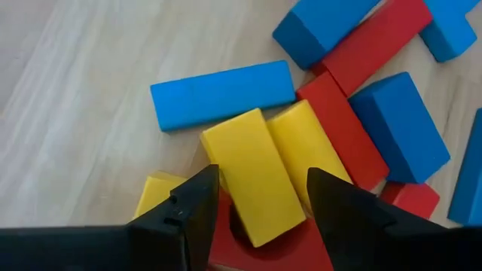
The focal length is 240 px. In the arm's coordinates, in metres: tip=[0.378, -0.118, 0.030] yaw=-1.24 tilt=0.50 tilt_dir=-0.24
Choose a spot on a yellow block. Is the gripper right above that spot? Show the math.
Yellow block: at (238, 143)
Where the gripper would land: (261, 179)
Error right in the picture ≈ -0.011 m
Error up in the picture ≈ 0.017 m
Picture right, in the arm's axes = (cos(yaw), sin(yaw)) = (cos(-1.24), sin(-1.24)) = (0.325, -0.946)
Picture up, in the arm's axes = (-sin(yaw), cos(yaw)) = (0.946, 0.325)
Move = error right · picture right + error up · picture up = -0.011 · (0.325, -0.946) + 0.017 · (0.946, 0.325) = (0.013, 0.016) m
Target = tip + move = (0.378, -0.118) + (0.013, 0.016) = (0.391, -0.102) m
Length of the move = √(0.013² + 0.016²) = 0.021 m
Lined up (within 0.02 m)? 0.021 ≥ 0.02, so no
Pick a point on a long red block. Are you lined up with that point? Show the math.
Long red block: at (412, 196)
Where the gripper would land: (261, 179)
Error right in the picture ≈ 0.105 m
Error up in the picture ≈ -0.015 m
Picture right, in the arm's axes = (cos(yaw), sin(yaw)) = (cos(-1.24), sin(-1.24)) = (0.325, -0.946)
Picture up, in the arm's axes = (-sin(yaw), cos(yaw)) = (0.946, 0.325)
Move = error right · picture right + error up · picture up = 0.105 · (0.325, -0.946) + (-0.015) · (0.946, 0.325) = (0.020, -0.104) m
Target = tip + move = (0.378, -0.118) + (0.020, -0.104) = (0.398, -0.222) m
Length of the move = √(0.020² + (-0.104)²) = 0.106 m
Lined up (within 0.02 m)? 0.106 ≥ 0.02, so no
